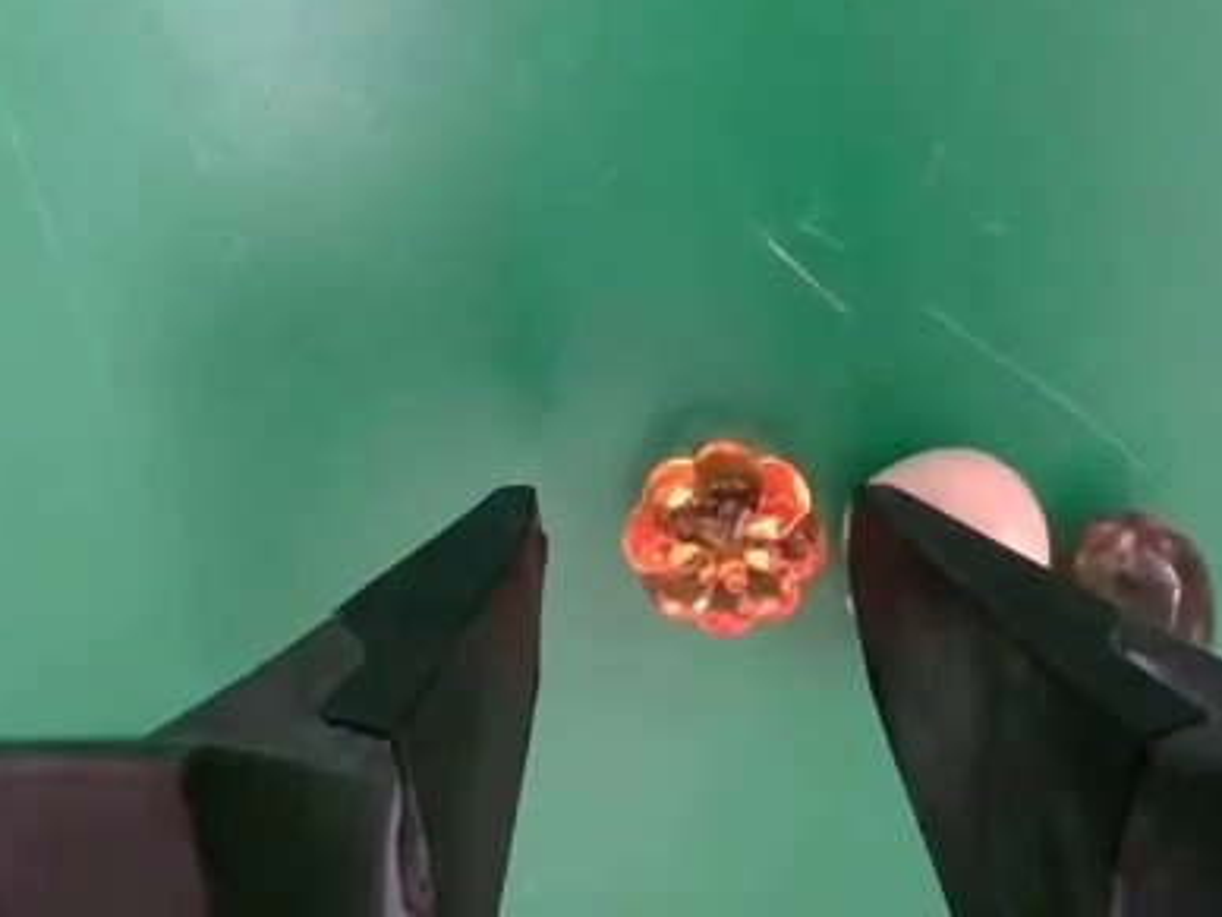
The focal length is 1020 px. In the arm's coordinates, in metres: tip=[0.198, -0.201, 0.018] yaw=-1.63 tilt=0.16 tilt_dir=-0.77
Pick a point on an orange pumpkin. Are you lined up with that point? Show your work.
Orange pumpkin: at (725, 534)
Where the gripper would land: (673, 488)
Error right in the picture ≈ 0.005 m
Error up in the picture ≈ -0.006 m
Picture right, in the arm's axes = (cos(yaw), sin(yaw)) = (cos(-1.63), sin(-1.63)) = (-0.059, -0.998)
Picture up, in the arm's axes = (-sin(yaw), cos(yaw)) = (0.998, -0.059)
Move = error right × picture right + error up × picture up = 0.005 × (-0.059, -0.998) + (-0.006) × (0.998, -0.059) = (-0.006, -0.005) m
Goal = tip + move = (0.198, -0.201) + (-0.006, -0.005) = (0.192, -0.206) m
Distance to move = √((-0.006)² + (-0.005)²) = 0.008 m
Lined up (within 0.02 m)? 0.008 < 0.02, so yes
